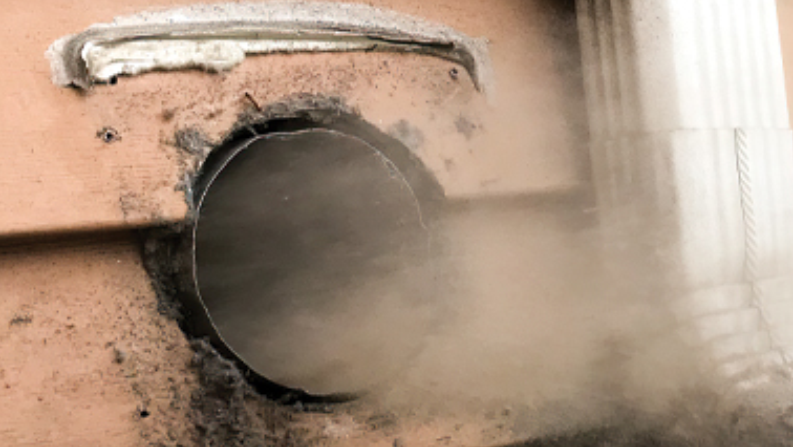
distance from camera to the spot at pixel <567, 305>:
575 mm
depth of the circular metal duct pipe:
541 mm
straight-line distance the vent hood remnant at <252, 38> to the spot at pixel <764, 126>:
202 mm
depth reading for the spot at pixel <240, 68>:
511 mm
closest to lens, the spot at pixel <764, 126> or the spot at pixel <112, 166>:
the spot at pixel <112, 166>
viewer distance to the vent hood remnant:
512 mm
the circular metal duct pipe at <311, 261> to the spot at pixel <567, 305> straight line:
104 mm
